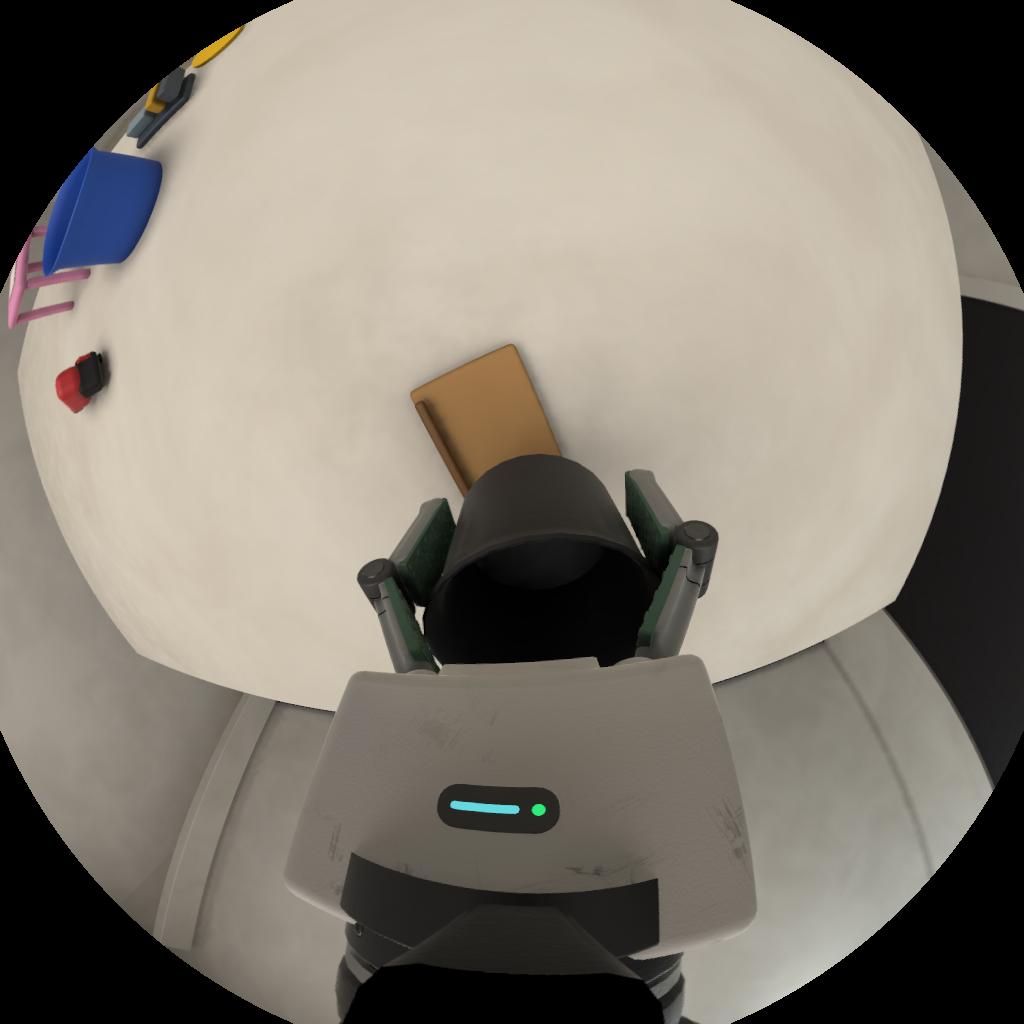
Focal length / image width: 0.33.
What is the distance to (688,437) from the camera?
26.2 centimetres

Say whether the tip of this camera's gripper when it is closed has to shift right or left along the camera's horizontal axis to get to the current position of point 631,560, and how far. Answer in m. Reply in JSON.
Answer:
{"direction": "right", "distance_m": 0.045}

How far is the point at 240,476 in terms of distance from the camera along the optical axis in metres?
0.286

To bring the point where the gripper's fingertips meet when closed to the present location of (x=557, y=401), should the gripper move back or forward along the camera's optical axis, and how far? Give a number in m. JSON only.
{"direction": "forward", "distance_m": 0.095}

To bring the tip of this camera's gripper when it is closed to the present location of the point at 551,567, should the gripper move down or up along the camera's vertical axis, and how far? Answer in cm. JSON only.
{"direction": "down", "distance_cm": 3.4}

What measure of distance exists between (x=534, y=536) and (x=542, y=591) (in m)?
0.116

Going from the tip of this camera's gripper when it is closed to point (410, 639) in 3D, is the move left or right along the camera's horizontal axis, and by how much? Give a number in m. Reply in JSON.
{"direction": "left", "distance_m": 0.040}

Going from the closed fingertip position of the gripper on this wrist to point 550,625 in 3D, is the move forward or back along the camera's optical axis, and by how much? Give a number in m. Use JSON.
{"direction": "forward", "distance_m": 0.021}

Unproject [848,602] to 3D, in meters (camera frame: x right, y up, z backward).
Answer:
(0.620, -0.167, -0.378)

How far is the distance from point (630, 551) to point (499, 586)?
0.115 m

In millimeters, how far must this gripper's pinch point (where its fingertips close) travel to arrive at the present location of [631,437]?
152

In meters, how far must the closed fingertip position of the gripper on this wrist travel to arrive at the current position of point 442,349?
0.159

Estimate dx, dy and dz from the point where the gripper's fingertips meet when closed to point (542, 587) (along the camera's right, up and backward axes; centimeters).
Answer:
(0.8, -4.8, -4.8)

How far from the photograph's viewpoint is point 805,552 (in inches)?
12.66

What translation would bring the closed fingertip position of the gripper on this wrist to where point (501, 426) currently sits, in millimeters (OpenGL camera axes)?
(-19, 65, -94)

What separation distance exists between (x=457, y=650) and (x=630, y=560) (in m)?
0.089

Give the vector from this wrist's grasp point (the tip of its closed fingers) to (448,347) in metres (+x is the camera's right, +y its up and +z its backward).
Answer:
(-0.060, 0.125, -0.075)

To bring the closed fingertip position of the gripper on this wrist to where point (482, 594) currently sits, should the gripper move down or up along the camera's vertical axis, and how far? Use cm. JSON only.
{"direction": "down", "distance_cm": 4.7}

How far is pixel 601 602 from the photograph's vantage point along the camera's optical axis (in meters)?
0.172

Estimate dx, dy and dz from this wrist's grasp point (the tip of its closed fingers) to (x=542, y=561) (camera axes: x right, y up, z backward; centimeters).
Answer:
(0.7, -3.0, -3.8)
